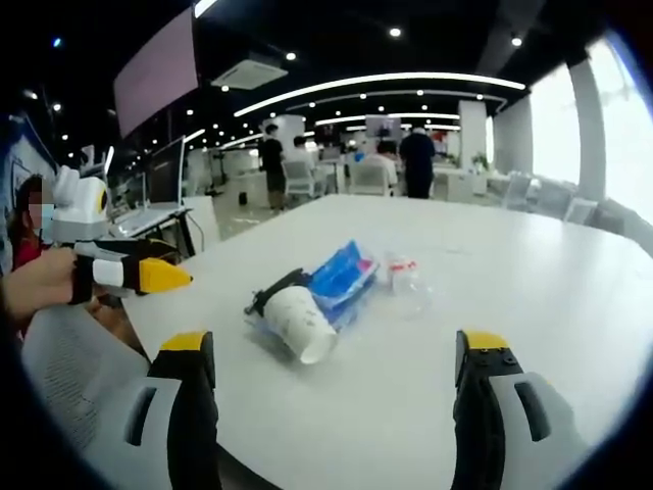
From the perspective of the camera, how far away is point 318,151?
11.916 feet

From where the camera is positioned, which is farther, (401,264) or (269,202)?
(269,202)

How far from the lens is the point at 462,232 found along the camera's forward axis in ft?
2.00

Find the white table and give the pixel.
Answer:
(532, 286)

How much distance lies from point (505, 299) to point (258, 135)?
6.16 metres

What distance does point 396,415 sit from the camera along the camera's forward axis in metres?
0.16

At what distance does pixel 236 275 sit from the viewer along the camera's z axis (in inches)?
18.24

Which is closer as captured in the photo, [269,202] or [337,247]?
[337,247]

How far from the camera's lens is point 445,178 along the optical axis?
2853 mm

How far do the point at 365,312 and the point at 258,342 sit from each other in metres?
0.17

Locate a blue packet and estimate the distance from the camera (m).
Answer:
(344, 280), 0.366 m

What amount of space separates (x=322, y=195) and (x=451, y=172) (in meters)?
1.99

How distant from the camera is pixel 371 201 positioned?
3.430ft

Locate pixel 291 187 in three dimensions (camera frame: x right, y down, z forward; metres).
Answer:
(-0.600, -0.786, 3.115)

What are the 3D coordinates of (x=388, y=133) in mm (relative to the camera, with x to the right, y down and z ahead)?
(905, -1718, 3097)

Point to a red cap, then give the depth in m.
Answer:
[403, 266], 0.350 m

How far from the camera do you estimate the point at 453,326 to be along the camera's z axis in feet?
0.89

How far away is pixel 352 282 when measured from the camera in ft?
1.19

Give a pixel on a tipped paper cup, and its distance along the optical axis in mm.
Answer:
(299, 324), 226 mm

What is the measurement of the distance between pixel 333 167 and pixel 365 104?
3.14 metres

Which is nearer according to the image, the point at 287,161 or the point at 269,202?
the point at 287,161
